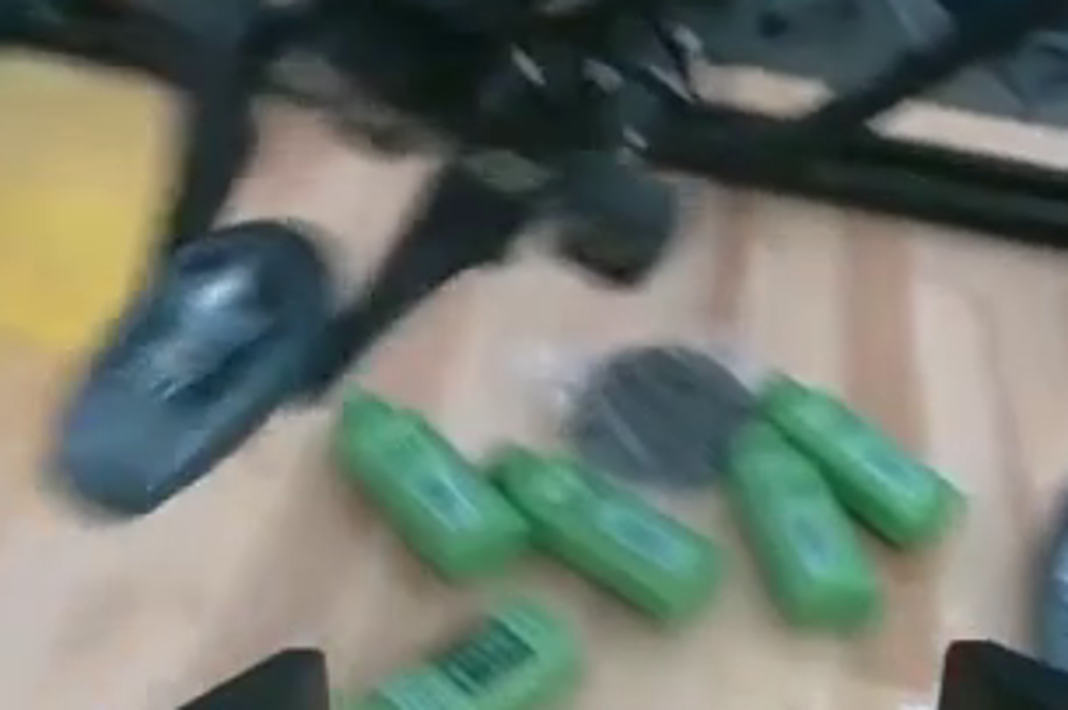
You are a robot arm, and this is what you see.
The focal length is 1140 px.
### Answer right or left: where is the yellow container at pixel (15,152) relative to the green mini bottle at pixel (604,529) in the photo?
left

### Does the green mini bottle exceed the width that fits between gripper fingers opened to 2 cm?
yes

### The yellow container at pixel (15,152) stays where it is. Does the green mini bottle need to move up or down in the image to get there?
up

